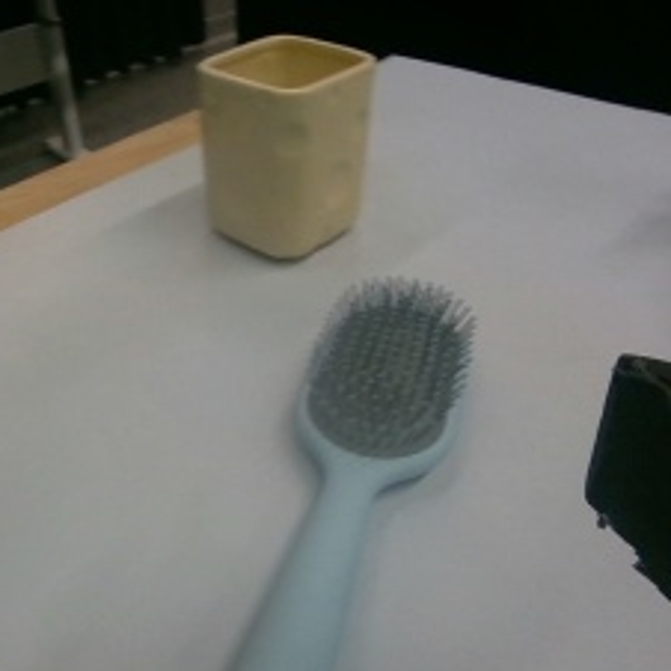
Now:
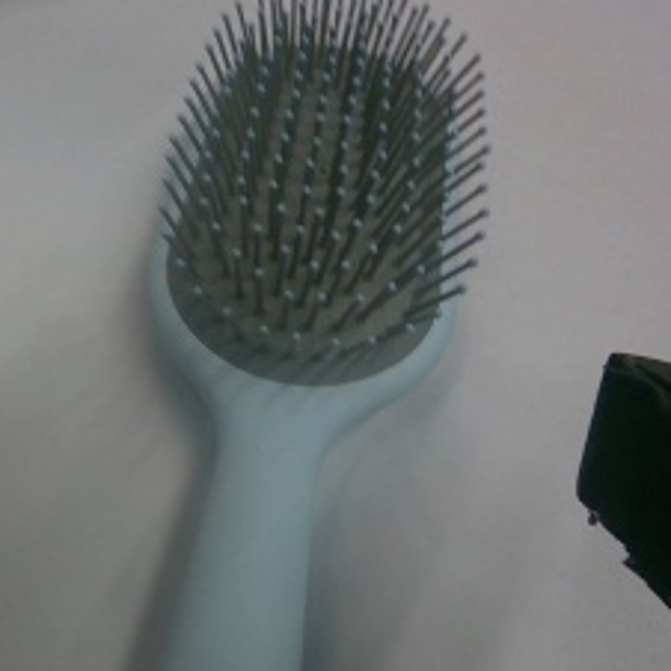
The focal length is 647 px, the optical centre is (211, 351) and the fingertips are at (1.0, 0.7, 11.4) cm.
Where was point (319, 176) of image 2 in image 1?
[386, 359]
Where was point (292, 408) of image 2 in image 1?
[361, 467]
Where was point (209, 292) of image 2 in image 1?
[325, 403]
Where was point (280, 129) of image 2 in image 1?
[368, 340]
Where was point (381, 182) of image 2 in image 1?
[418, 362]
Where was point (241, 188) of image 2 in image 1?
[348, 362]
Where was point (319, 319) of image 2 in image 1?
[380, 425]
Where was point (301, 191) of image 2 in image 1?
[376, 367]
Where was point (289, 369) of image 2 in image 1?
[363, 449]
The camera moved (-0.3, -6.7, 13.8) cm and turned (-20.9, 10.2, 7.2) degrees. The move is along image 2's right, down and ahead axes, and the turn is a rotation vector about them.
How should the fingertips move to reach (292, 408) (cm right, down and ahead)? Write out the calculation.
Same point in image 1: (361, 467)
Lens distortion: small
Without the rotation = (361, 467) rotated by (20.9, -10.2, -7.2) degrees = (241, 216)
Shift in y = 216 - 408 = -192 px
Pixels from centre = 216 - 351 = -135 px
Depth = (focal length × move down - pixels from centre × move ahead) / shift = (647 × (-6.7) - (-135) × 13.8) / (-192) = (-4334.9 - (-1863)) / (-192) = -2471.9 / (-192) = 12.9 cm
Right of the camera = (x - centre x) × depth / focal length = (292 - 211) × 12.9 / 647 = 1.6 cm
Down from the camera = (y - centre y) × depth / focal length = (408 - 351) × 12.9 / 647 = 1.1 cm
From the fingertips = (right, down, depth) - fingertips = (1.6, 1.1, 12.9) - (1.0, 0.7, 11.4) = (0.6, 0.4, 1.5) cm
If I closed now, would that point be between the fingertips? maybe
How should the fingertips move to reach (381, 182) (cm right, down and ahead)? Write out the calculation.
Same point in image 1: (418, 362)
Lens distortion: small
Without the rotation = (418, 362) rotated by (20.9, -10.2, -7.2) degrees = (290, 101)
Shift in x = 290 - 381 = -91 px
Pixels from centre = 290 - 211 = 79 px
Depth = (focal length × move right - pixels from centre × move ahead) / shift = (647 × (-0.3) - 79 × 13.8) / (-91) = (-194.1 - 1090.2) / (-91) = -1284.3 / (-91) = 14.1 cm
Right of the camera = (x - centre x) × depth / focal length = (381 - 211) × 14.1 / 647 = 3.7 cm
Down from the camera = (y - centre y) × depth / focal length = (182 - 351) × 14.1 / 647 = -3.7 cm
From the fingertips = (right, down, depth) - fingertips = (3.7, -3.7, 14.1) - (1.0, 0.7, 11.4) = (2.7, -4.4, 2.7) cm
If I closed now, would that point be between the fingertips? no
